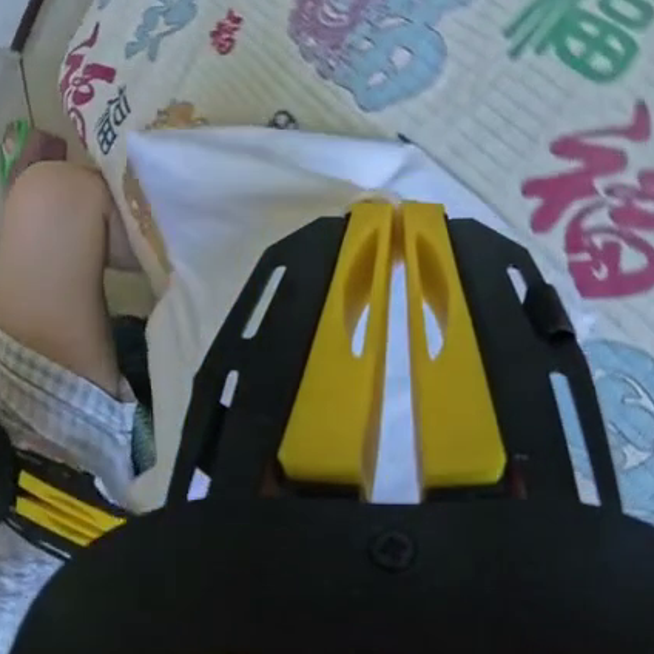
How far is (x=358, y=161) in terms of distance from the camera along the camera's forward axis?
317 mm

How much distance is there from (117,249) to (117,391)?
7.93 inches

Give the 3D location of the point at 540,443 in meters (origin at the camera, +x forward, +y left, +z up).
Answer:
(0.063, -0.033, -0.020)

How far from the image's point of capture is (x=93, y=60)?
0.574m

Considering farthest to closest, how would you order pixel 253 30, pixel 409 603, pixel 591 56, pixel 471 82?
pixel 253 30 > pixel 471 82 > pixel 591 56 > pixel 409 603

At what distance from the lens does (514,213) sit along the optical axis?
278 millimetres

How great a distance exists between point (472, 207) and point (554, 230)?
62mm

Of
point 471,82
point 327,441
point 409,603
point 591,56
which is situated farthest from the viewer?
point 471,82

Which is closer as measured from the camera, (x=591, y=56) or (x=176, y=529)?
(x=176, y=529)

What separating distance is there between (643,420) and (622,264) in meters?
0.114

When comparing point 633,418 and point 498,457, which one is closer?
point 498,457

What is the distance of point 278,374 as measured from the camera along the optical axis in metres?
0.079

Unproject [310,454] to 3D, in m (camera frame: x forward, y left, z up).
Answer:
(0.069, 0.003, -0.020)

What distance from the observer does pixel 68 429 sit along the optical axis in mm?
525

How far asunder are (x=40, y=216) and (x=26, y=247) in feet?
0.151

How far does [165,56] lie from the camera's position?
1.565ft

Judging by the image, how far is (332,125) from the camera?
1.159 feet

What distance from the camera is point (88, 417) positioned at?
0.548 m

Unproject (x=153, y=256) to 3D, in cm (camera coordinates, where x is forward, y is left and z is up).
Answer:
(51.9, 21.8, 7.8)

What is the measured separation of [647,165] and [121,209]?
609 millimetres

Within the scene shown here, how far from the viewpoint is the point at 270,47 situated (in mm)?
380

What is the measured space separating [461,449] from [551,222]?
255mm

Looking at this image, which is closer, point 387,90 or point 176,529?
point 176,529
